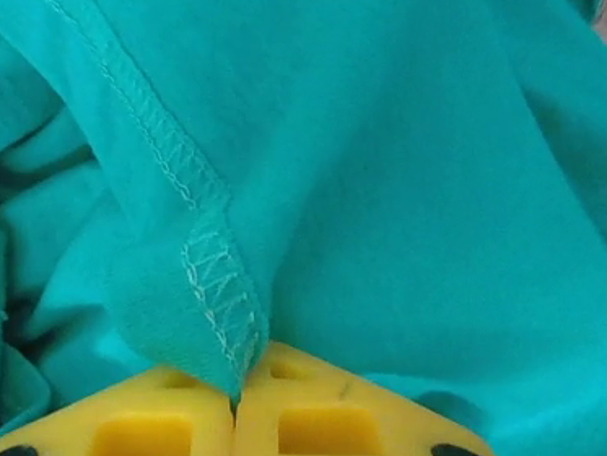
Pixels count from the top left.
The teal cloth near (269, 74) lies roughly 5 cm from the fingertips.
